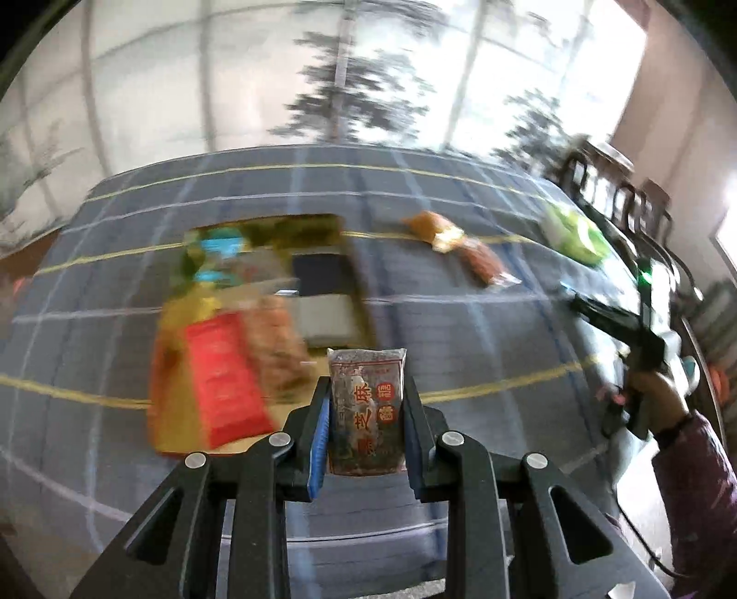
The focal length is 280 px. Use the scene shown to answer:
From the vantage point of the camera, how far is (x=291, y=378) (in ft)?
0.712

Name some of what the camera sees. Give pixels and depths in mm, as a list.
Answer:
- red packet (221, 373): 204 mm
- gold box (258, 322): 223 mm
- dark brown sesame snack packet (365, 409): 100 mm

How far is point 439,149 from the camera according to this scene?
3.525 ft

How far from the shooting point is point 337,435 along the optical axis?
98 millimetres

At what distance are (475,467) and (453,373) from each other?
0.205 metres

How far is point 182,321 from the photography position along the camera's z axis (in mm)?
235

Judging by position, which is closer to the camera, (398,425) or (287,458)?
(287,458)

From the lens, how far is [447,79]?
0.789 metres

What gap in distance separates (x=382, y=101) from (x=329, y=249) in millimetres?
884

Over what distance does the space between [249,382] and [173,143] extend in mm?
1119

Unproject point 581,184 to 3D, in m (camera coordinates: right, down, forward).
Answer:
(1.083, -0.649, 1.018)

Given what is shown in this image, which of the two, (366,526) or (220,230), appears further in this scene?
(220,230)

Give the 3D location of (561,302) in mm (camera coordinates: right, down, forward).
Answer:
(281, -17, 341)

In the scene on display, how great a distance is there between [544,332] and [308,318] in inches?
10.99

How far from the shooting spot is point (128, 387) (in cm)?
19.6

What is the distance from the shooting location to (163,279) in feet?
0.907

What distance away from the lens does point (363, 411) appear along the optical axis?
0.328ft

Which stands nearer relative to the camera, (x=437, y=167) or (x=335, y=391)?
(x=335, y=391)
